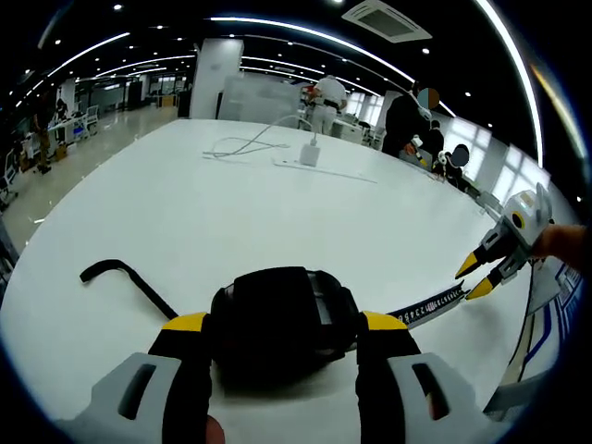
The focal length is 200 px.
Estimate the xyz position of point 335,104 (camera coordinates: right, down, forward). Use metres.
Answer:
(0.613, -1.668, 2.297)

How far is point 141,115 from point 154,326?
5.61 meters

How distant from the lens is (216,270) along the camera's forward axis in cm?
18.3

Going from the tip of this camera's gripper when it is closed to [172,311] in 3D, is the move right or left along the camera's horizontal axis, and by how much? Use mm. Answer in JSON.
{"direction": "left", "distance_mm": 94}

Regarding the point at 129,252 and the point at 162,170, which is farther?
the point at 162,170

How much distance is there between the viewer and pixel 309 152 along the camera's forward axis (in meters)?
0.46

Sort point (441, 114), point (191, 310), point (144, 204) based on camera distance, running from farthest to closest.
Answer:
point (441, 114), point (144, 204), point (191, 310)

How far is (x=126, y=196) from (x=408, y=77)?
18.517ft

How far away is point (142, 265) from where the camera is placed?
158mm

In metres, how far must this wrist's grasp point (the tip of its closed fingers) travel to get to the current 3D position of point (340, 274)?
0.11

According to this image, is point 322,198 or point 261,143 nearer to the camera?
point 322,198

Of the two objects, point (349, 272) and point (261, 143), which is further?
point (261, 143)

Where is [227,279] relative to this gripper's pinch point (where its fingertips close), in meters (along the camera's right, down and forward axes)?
(-0.065, -0.005, 0.062)

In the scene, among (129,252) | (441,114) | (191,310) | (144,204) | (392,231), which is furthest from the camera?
(441,114)

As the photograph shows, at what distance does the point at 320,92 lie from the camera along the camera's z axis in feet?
7.37

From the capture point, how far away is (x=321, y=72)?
4.84m

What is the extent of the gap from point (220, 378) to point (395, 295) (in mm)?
206

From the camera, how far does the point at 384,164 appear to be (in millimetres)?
807

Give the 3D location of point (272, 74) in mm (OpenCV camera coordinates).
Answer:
(-609, -4929, 5038)

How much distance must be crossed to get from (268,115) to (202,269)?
3.307ft

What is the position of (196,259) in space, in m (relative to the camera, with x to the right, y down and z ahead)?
(-0.099, 0.037, 0.186)

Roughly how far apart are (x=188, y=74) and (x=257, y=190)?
5335 mm

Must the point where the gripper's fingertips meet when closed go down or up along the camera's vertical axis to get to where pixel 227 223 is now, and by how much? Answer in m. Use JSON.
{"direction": "up", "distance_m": 0.060}

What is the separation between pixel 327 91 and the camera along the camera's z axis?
2.20 meters

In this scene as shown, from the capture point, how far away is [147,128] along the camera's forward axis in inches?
111.23

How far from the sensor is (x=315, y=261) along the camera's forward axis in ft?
0.74

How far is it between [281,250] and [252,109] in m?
0.97
